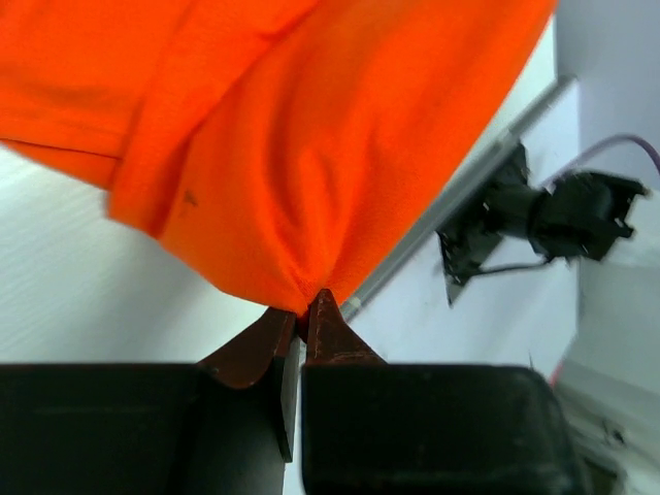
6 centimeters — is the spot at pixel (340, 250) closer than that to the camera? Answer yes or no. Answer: No.
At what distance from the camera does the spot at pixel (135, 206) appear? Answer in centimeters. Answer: The camera is 21 centimeters from the spot at pixel (135, 206).
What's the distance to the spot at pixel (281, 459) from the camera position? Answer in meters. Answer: Close to 0.09 meters.
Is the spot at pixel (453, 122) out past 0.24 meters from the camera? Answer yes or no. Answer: No.
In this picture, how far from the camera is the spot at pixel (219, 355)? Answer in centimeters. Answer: About 9 centimeters.
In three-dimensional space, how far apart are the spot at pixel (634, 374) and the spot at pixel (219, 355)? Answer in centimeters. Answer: Roughly 111 centimeters in a straight line.
